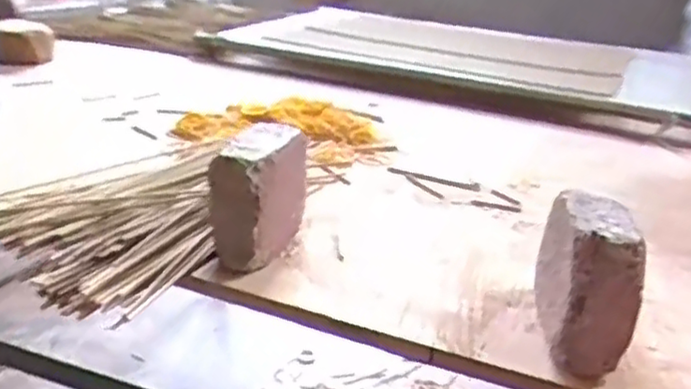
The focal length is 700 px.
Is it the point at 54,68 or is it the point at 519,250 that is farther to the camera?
the point at 54,68

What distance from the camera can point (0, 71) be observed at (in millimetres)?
1033

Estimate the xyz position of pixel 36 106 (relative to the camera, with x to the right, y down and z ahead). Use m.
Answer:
(-0.405, -0.116, 0.919)

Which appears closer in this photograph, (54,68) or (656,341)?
(656,341)

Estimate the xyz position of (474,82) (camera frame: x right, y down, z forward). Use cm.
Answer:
(21.1, -18.4, 115.3)

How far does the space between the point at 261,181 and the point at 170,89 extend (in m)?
0.58

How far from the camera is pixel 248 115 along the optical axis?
3.005 ft

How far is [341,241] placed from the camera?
2.074 ft

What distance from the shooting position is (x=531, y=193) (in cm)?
78.6

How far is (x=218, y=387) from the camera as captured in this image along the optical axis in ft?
5.59

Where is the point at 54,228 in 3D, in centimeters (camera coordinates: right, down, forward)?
(-22.8, 2.7, 55.2)

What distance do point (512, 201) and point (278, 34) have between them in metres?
0.70

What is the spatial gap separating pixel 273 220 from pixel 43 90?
22.89 inches

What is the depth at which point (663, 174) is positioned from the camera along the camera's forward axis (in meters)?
0.91

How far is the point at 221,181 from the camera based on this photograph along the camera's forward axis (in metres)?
0.54

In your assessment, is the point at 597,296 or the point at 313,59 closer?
the point at 597,296

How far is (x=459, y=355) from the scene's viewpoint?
489 mm

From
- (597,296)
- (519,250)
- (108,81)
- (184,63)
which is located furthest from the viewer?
(184,63)

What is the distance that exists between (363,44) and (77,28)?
0.55 meters

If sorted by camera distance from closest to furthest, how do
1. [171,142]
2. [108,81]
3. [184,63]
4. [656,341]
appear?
[656,341] < [171,142] < [108,81] < [184,63]

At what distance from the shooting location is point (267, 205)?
553 mm

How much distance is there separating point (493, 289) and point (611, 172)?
412 mm

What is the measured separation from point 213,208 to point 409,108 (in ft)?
1.93
